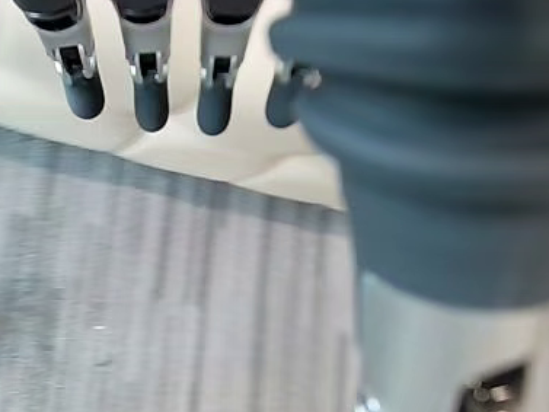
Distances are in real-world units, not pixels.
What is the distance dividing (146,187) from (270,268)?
0.267 m

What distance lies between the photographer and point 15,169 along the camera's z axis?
58.0 cm

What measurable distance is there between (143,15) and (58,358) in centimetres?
61.8

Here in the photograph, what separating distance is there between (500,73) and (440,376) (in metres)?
0.039

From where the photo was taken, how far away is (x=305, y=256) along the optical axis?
862mm

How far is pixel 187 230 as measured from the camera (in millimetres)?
721

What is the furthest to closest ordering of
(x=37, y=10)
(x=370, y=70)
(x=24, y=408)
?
(x=24, y=408) > (x=37, y=10) > (x=370, y=70)

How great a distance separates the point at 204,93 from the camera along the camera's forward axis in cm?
17.0

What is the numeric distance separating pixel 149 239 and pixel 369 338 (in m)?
0.648

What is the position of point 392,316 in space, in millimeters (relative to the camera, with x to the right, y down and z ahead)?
(16, 15, 66)

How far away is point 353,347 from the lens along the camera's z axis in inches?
36.28

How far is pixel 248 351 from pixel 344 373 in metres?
0.229

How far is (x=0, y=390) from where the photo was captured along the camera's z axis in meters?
0.557

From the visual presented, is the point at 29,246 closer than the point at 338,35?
No

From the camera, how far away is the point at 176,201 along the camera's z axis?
2.346 ft

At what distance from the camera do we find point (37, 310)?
1.925 feet

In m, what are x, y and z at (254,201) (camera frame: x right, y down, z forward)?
(-0.038, -0.008, 0.803)

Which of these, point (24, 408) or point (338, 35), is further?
point (24, 408)

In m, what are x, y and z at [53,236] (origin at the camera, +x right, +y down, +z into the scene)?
(-0.309, 0.043, 0.603)

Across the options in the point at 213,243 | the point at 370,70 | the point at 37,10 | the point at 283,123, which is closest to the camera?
the point at 370,70

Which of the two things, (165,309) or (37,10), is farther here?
(165,309)

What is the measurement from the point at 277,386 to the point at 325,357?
0.118 meters

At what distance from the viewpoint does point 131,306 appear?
2.167 feet
